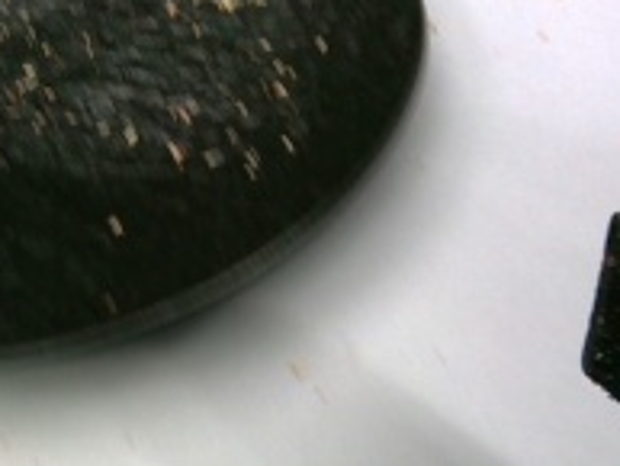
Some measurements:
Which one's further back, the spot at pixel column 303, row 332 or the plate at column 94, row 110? The plate at column 94, row 110.
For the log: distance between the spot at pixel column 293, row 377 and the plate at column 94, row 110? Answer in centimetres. 10.3 centimetres.
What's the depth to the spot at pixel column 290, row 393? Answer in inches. 6.1 inches.
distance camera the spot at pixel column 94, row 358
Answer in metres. 0.164 metres.
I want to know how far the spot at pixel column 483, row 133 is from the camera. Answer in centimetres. 19.6 centimetres.
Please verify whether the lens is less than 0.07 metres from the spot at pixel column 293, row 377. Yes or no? No.
